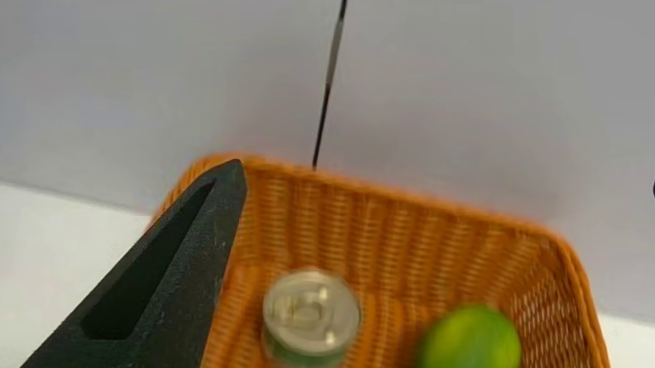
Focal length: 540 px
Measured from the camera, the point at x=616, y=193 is 391 millimetres away.
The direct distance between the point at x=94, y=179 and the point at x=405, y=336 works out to 282 millimetres.
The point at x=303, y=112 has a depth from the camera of 391 millimetres.
